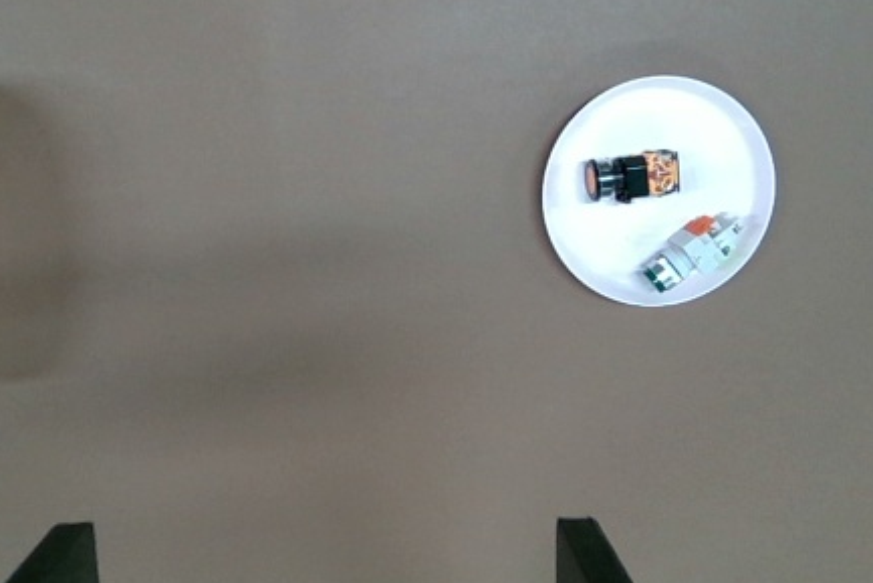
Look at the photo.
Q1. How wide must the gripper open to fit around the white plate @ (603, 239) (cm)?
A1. 18.5 centimeters

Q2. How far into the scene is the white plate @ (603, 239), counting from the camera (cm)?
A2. 64.0 centimeters

